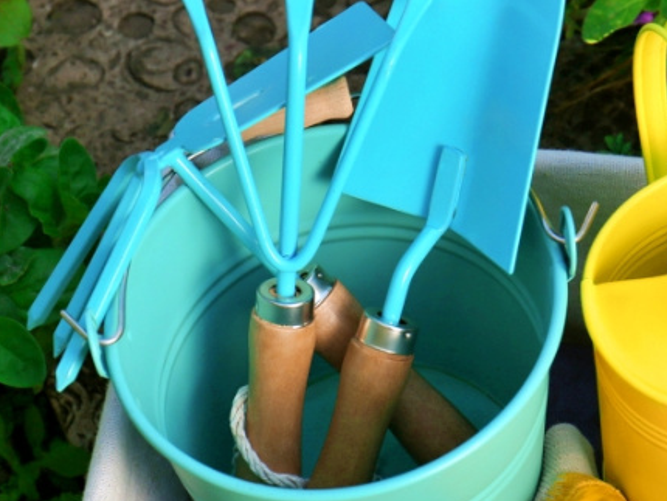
Tell me the distance from the viewpoint to pixel (458,360). (Unit: cm) Roughly is fine. Return JSON.
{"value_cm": 97}
If I drew a straight line from the white twine located at (252,453) to pixel (414,166), how long would it be, in cm? Roughly is fine. Return JSON.
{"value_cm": 13}
What's the z-distance of pixel (188,407) from the camera, in cm? Roughly is fine. Return JSON.
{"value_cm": 91}
Give me the depth of the white twine located at (252,453). (Unit: cm) Roughly is fine. Return JSON.
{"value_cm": 86}
What is the distance between pixel (458,360) and pixel (155,262), measured point to point, in cm? Roughly is fine. Return JSON.
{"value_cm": 17}
What's the range from the camera to pixel (414,166), in cm? Roughly is fine. Return JSON.
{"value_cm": 89}
